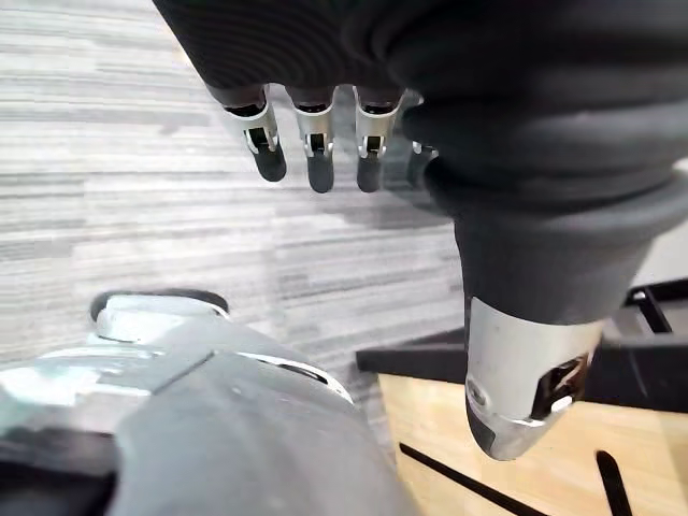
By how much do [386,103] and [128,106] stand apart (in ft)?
2.426

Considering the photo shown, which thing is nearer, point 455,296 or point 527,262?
point 527,262

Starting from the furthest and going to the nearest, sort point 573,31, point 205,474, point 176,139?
point 176,139, point 205,474, point 573,31

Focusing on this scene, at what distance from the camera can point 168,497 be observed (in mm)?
96

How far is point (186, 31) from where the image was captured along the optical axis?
75 mm

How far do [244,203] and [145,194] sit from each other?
176mm

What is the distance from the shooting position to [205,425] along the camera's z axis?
12.2 cm

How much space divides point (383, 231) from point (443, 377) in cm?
38.7

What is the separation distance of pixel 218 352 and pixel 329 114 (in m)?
0.150

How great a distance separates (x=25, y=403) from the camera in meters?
0.124

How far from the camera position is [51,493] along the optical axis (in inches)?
4.26

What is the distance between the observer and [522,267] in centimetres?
6.3

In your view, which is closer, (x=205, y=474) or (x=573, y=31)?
(x=573, y=31)

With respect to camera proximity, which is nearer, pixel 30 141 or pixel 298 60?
pixel 298 60

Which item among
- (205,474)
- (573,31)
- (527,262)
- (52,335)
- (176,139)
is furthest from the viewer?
(176,139)

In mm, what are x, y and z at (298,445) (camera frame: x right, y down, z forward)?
(-21, 67, 124)

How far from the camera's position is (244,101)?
0.116 meters

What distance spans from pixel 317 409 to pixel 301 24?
14.5 cm

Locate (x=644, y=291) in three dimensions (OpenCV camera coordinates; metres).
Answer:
(0.647, 0.052, 0.722)

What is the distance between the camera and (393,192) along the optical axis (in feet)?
2.584

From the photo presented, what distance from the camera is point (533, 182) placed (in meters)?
0.053

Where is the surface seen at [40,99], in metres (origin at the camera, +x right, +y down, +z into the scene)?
(-0.585, -0.316, 0.600)

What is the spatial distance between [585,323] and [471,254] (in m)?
0.027
